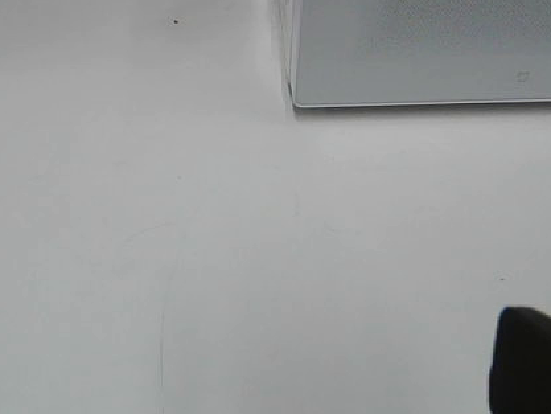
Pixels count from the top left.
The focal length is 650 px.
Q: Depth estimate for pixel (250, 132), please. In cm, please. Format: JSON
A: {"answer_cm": 52.9}
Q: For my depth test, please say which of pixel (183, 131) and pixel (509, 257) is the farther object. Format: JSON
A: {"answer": "pixel (183, 131)"}
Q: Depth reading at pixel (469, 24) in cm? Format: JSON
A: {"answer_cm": 48.2}
